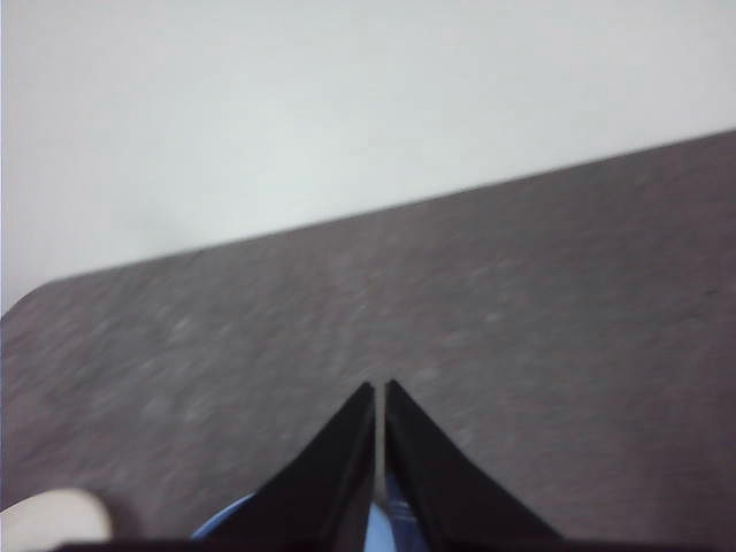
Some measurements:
What is the distance between the camera and the point at (122, 37)? About 25.8 inches.
Pick the farther one: the point at (375, 377) or the point at (338, 159). The point at (338, 159).
Is the point at (388, 44) in front of the point at (86, 104), as seen from the camera? Write 1 for yes and 0 for no. 1
Roughly how far is the point at (426, 109) from the point at (86, 104) in the actual scene? About 18.4 inches.
Distance of the point at (426, 109) from camera < 60 inches? Write 1 for yes and 0 for no. 1
How far does the camera sit from the point at (473, 271)? About 22.6 inches.
What is the Euclidean distance between the point at (375, 377) and the point at (122, 37)? About 21.1 inches.
